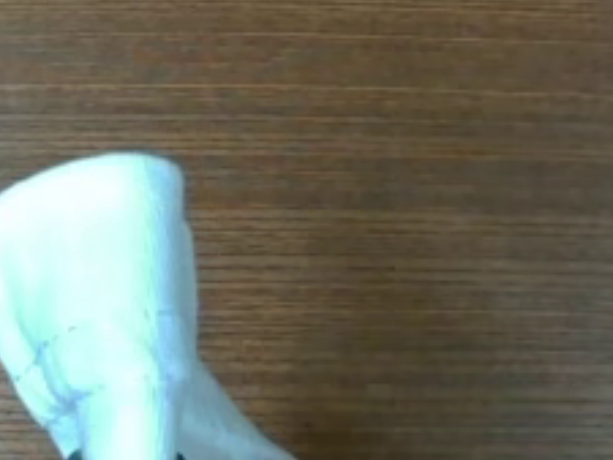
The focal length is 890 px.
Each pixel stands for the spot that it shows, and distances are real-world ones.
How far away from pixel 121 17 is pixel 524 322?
13.9 cm

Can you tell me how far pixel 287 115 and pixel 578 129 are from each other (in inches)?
3.20

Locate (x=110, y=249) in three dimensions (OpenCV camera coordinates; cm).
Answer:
(-2.3, 0.2, 10.0)

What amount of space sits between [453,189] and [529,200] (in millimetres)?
21

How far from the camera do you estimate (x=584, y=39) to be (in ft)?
0.877

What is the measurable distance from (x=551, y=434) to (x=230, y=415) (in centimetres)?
8.6

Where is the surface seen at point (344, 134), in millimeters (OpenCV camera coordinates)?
(10, -27, 253)

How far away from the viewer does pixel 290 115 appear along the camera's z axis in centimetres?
25.1

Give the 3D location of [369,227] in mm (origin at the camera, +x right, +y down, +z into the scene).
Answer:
(16, -1, 251)

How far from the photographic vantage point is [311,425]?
0.243 metres

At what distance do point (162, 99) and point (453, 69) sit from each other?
3.26 inches

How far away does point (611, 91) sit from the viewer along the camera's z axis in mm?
267

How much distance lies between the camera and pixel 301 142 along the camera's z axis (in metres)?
0.251

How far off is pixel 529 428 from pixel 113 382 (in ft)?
0.597

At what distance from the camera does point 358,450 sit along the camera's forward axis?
0.803 feet

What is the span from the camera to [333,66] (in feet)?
0.835

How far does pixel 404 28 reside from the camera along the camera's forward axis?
25.9 centimetres

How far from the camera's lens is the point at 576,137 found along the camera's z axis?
264mm
